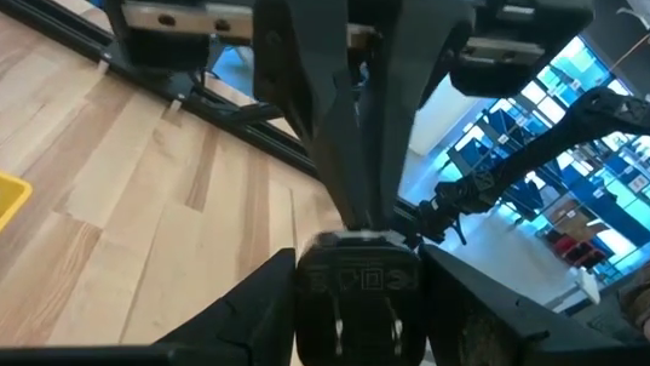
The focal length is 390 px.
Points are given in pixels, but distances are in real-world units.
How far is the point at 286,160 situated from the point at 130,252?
0.363 meters

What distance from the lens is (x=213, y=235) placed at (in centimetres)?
44.2

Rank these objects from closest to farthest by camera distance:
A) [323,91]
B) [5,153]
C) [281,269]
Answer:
1. [281,269]
2. [323,91]
3. [5,153]

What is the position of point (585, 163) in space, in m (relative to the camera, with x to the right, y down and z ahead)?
(3.088, -0.236, 4.619)

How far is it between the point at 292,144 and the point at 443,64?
57.1 centimetres

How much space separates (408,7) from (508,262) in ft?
13.415

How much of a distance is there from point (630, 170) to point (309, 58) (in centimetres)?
556.6

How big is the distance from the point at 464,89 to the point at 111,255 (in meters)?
0.317

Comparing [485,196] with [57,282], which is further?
[485,196]

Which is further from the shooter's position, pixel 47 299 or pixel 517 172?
pixel 517 172

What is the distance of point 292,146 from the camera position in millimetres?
714

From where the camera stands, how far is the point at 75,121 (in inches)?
17.44

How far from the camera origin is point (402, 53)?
5.40 inches

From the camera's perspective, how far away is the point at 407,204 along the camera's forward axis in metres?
0.841

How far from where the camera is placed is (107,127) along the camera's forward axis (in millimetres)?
468

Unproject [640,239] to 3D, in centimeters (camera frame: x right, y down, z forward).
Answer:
(356.8, 63.6, 436.7)

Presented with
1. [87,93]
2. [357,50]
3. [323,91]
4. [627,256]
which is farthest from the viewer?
[627,256]

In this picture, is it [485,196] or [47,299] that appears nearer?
[47,299]

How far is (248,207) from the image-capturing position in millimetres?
524

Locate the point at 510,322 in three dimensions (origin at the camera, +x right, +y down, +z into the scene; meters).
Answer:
(0.030, 0.023, 0.063)

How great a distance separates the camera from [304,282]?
0.303 ft

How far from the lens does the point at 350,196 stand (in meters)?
0.124

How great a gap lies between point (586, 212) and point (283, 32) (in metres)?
5.438
